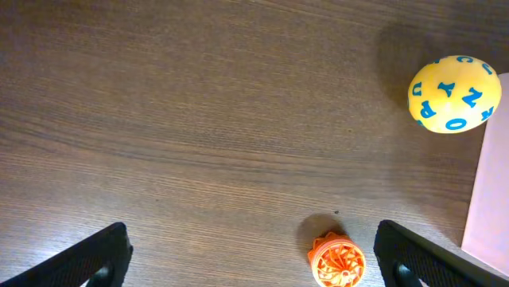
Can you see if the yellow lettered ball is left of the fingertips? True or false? False
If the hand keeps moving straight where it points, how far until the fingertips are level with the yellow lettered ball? About 0.127 m
